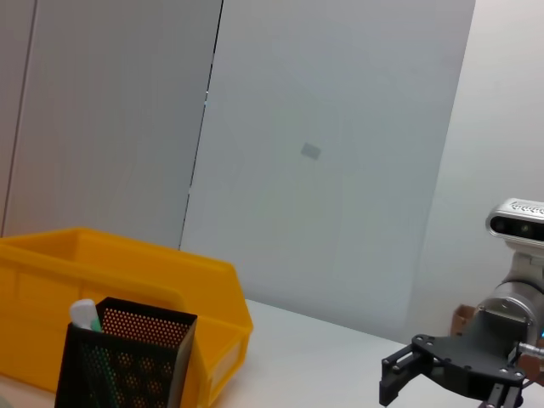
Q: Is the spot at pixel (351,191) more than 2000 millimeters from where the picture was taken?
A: No.
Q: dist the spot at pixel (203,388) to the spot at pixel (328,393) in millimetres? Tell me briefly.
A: roughly 205 millimeters
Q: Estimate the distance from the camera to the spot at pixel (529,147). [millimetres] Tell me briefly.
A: 2486 millimeters from the camera.
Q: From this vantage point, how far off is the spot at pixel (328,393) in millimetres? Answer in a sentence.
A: I'd estimate 565 millimeters.
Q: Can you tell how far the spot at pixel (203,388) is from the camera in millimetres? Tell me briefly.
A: Approximately 408 millimeters.
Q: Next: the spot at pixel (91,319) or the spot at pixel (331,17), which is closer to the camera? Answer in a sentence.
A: That's the spot at pixel (91,319).
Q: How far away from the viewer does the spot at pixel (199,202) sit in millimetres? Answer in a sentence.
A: I'd estimate 912 millimeters.
